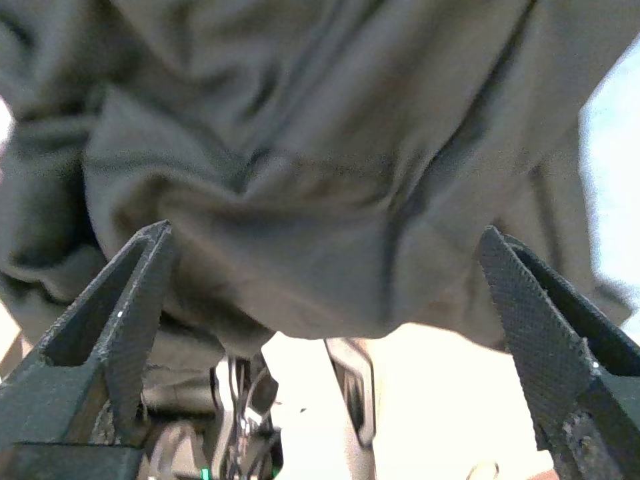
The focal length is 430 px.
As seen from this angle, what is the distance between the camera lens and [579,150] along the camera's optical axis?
0.510 ft

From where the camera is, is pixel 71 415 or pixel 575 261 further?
pixel 575 261

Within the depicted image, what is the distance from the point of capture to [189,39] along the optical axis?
5.44 inches

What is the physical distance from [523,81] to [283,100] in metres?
0.074

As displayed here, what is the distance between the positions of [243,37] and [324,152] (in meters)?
0.046

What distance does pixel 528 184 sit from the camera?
0.158m

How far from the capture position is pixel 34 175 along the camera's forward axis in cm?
12.8

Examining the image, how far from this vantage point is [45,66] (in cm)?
13.5

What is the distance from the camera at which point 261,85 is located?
14.2 cm

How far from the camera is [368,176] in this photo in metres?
0.146

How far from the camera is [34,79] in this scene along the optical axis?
0.446ft

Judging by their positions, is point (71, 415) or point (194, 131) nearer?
point (71, 415)

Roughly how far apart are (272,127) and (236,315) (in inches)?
3.13

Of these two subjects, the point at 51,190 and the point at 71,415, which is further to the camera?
the point at 51,190

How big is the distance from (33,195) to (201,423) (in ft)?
2.164

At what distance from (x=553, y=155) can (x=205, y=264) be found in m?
0.129

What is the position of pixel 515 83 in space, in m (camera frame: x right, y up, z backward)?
(0.058, 0.047, -0.133)

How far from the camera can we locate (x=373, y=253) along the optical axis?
15.8cm

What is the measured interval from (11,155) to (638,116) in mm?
213

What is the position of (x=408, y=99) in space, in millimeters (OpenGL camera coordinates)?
(27, 44, -136)

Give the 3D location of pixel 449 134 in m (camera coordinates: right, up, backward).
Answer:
(0.042, 0.035, -0.144)
